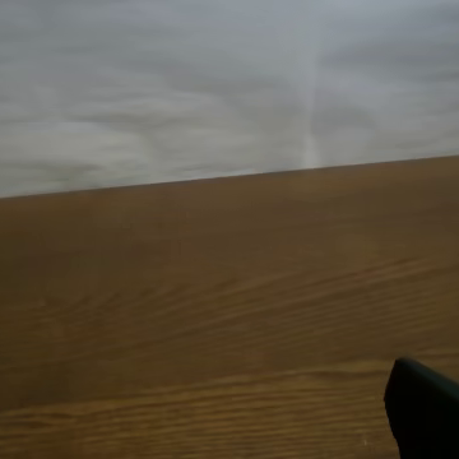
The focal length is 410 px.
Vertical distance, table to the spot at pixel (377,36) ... 18.6 cm.
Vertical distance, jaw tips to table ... 17.2 cm.
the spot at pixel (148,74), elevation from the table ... 15.8 cm.
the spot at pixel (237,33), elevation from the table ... 20.2 cm.
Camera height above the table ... 25.1 cm.
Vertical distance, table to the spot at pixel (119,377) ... 0.0 cm.
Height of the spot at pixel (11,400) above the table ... 0.0 cm.
